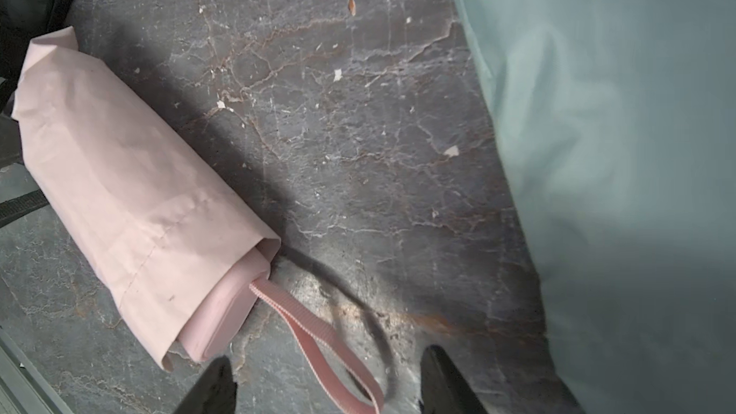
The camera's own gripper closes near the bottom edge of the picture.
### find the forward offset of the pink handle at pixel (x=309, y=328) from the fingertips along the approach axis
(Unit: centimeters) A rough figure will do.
3 centimeters along the approach axis.

